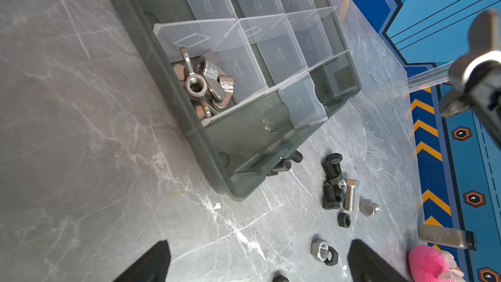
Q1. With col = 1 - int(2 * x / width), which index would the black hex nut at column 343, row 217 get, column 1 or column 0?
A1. Column 0

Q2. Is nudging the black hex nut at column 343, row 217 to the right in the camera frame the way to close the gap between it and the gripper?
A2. No

